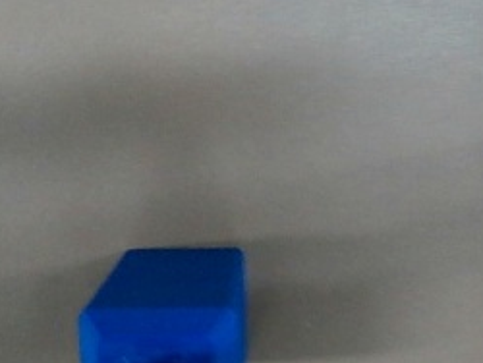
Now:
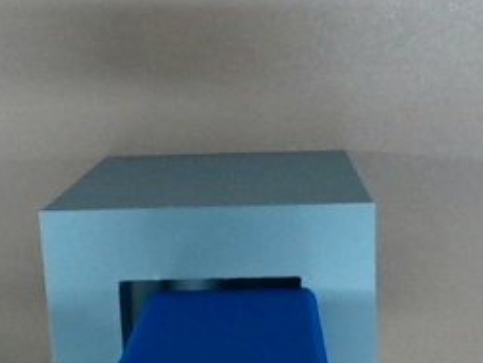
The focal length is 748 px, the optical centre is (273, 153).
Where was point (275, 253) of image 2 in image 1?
out of view
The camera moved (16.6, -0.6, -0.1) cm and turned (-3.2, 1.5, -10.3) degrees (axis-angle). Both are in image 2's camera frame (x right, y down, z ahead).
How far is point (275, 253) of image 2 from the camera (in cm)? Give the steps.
Same point in image 1: out of view, so can't triangulate
Depth by eye ≈ 20.0 cm
